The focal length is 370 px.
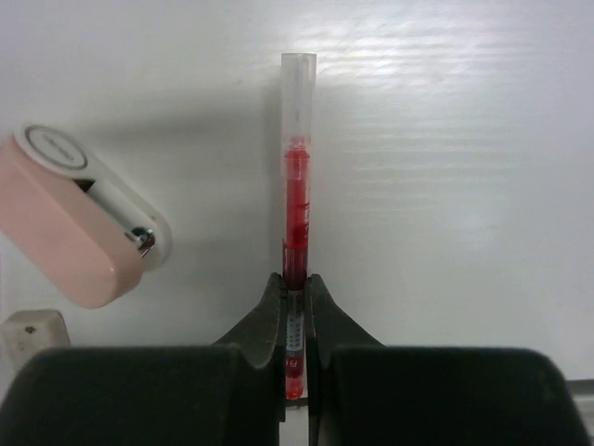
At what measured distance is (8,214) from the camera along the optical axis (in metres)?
0.111

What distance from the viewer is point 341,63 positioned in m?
0.128

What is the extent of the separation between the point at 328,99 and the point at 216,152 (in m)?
0.046

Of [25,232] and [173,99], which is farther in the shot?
[173,99]

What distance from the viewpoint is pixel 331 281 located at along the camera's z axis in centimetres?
15.3

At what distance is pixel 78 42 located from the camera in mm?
126

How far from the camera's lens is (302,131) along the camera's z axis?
12.9 centimetres

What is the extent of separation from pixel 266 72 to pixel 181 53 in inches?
1.20

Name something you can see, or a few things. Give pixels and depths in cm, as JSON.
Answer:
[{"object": "red pen", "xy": [295, 205], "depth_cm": 12.8}]

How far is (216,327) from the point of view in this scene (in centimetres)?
16.0

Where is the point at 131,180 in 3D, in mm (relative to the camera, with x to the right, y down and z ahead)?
(-66, -17, 141)

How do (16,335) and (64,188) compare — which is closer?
(64,188)

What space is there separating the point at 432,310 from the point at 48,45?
0.179 meters

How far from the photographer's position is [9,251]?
0.149m

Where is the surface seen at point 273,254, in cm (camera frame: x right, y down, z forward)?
(-1.2, 1.2, 15.0)

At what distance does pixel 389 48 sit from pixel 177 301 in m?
0.129

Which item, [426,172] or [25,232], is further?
[426,172]

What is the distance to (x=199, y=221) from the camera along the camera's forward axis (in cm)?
14.5
